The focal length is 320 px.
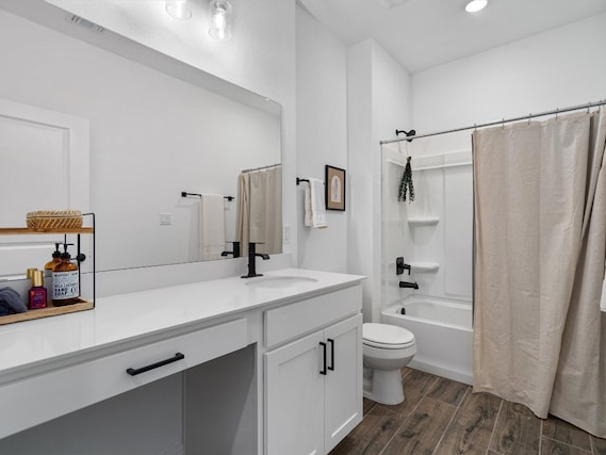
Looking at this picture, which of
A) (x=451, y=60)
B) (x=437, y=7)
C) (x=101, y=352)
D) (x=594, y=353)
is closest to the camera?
(x=101, y=352)

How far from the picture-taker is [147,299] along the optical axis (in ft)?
3.86

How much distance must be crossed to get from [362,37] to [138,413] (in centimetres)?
293

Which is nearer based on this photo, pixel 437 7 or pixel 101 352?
pixel 101 352

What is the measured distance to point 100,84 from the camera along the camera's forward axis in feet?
3.96

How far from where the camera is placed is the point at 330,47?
2517mm

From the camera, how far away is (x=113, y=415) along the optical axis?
1.27m

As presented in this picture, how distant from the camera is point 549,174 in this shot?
2.02m

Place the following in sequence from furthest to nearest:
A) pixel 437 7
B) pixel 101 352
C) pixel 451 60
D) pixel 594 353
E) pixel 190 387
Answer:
1. pixel 451 60
2. pixel 437 7
3. pixel 594 353
4. pixel 190 387
5. pixel 101 352

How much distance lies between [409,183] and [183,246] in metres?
2.20

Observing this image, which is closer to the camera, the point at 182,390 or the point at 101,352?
the point at 101,352

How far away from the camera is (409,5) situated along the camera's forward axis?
2265 mm

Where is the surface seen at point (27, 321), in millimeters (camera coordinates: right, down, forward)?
(-818, 278, 917)

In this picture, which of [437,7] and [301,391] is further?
[437,7]

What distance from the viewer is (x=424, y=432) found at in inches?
71.5

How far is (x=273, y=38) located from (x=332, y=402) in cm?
204

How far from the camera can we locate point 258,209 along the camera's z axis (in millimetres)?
1812

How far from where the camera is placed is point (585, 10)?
235 centimetres

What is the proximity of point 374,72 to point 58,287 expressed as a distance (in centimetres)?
258

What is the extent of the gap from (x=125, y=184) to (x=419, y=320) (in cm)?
234

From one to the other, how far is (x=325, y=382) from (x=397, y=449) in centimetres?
63

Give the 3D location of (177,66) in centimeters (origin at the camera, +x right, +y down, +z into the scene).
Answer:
(-58, -74, 144)

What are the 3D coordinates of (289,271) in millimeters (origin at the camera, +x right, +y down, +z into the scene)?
(-87, 268, 1940)
